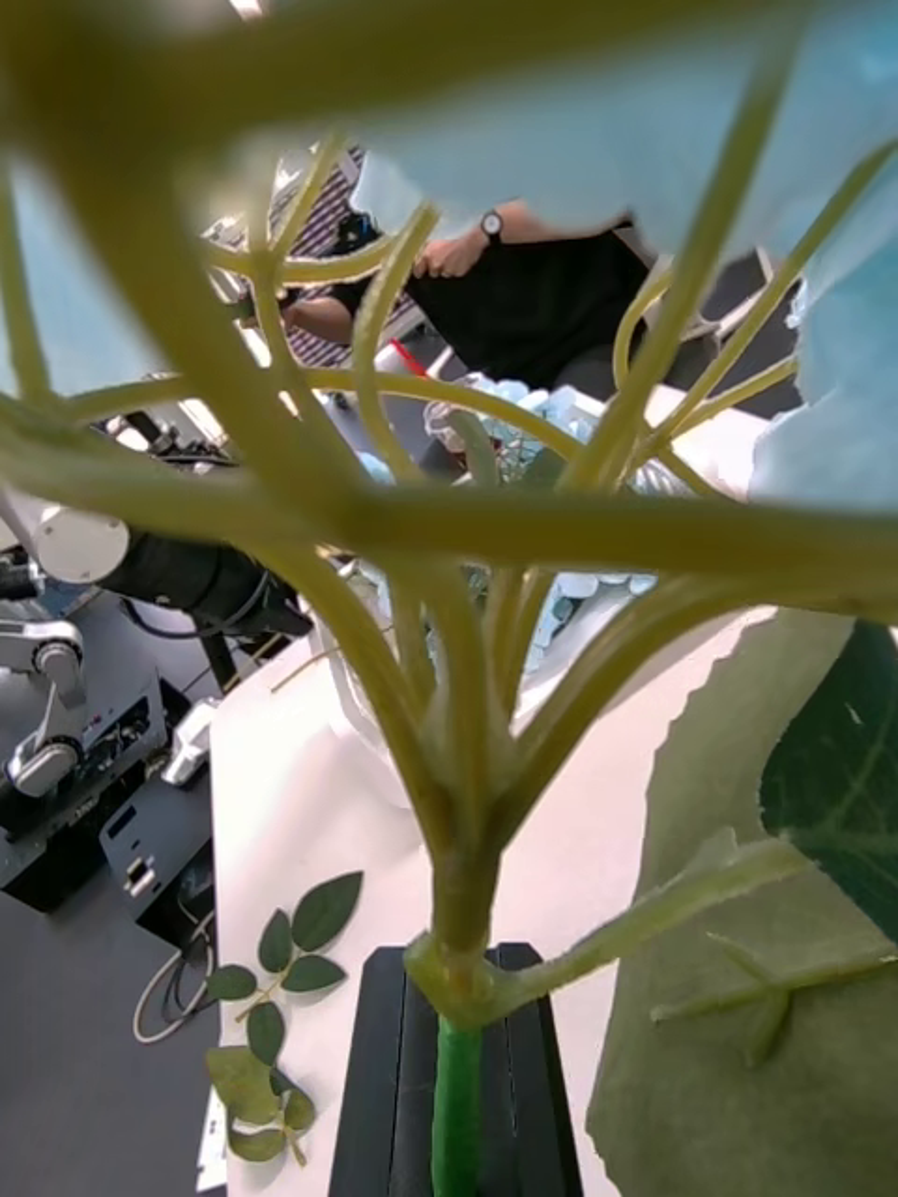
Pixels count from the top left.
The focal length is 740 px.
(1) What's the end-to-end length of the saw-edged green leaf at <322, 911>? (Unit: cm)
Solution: 7.6
